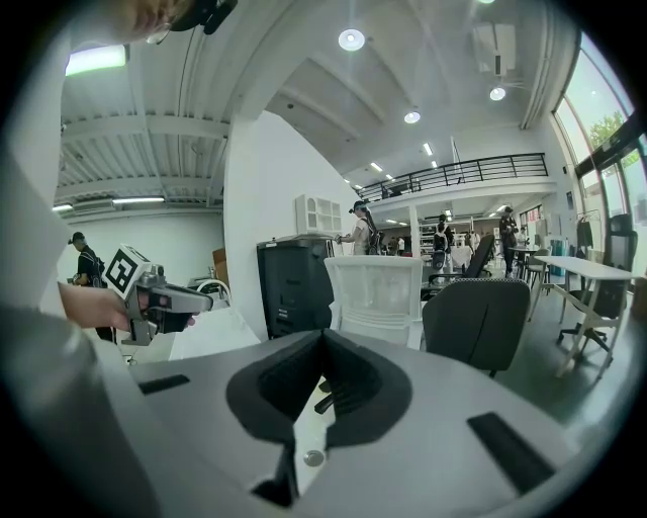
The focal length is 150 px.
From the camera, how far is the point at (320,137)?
Maybe 486 centimetres.
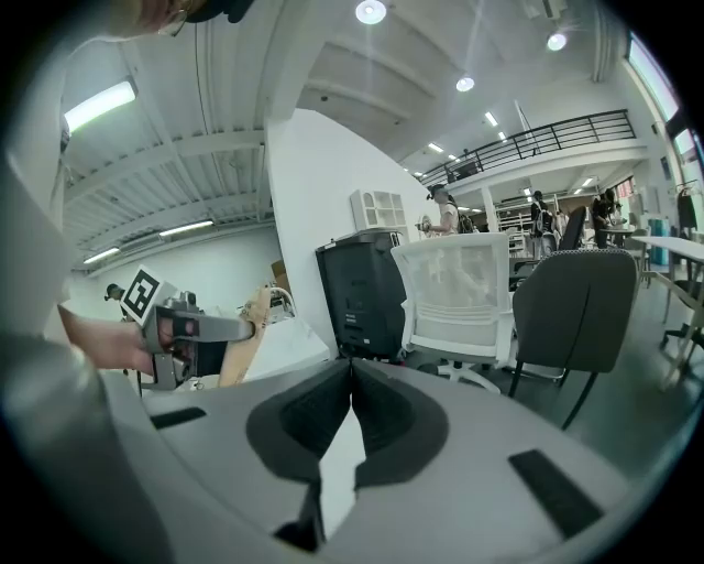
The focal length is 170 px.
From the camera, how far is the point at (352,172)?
Maybe 245 centimetres.
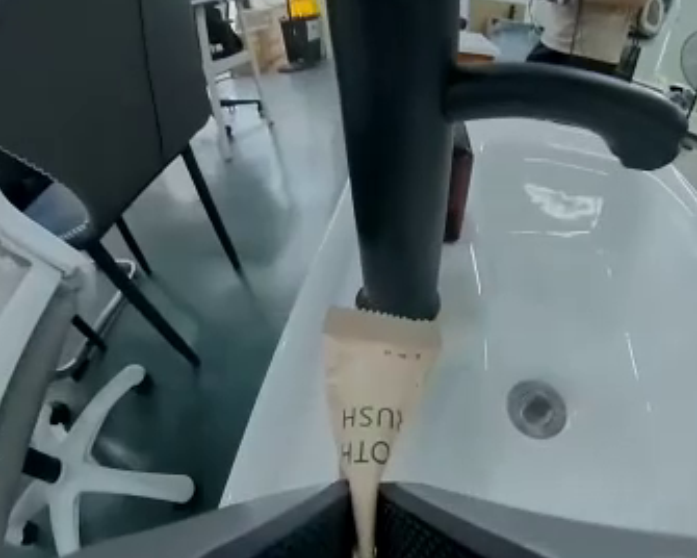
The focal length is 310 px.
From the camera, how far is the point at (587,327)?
Maybe 28 centimetres.
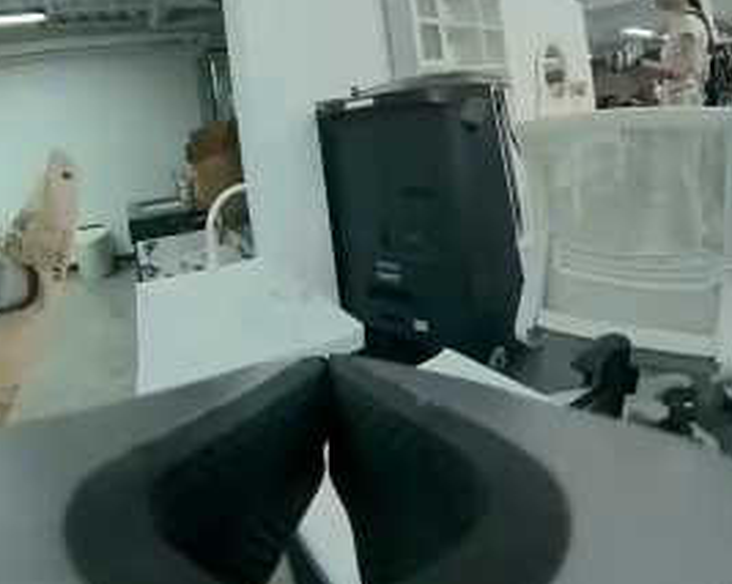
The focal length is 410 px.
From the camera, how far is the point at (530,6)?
Maybe 289 centimetres.
